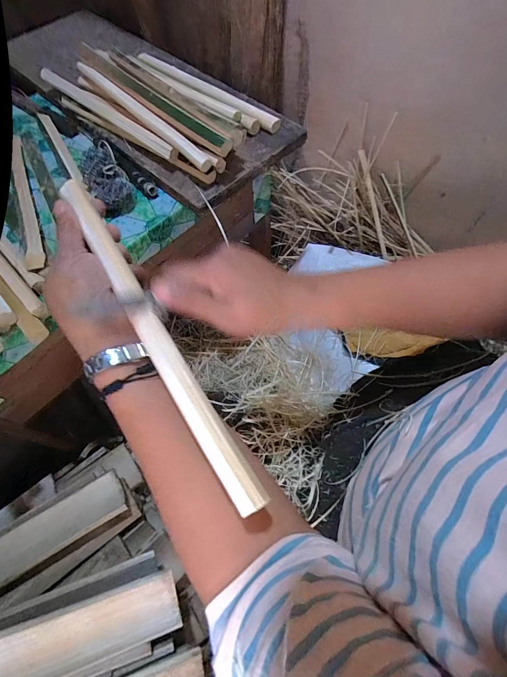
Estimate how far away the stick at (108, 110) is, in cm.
48.4
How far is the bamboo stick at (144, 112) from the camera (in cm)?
45.4
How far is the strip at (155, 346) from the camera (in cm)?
24.6
